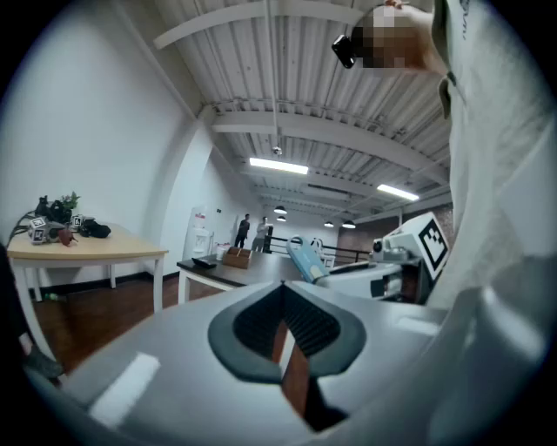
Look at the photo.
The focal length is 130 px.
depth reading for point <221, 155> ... 2.67 metres
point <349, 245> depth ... 4.69 metres
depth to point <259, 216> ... 5.20 metres
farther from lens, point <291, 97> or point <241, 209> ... point <241, 209>
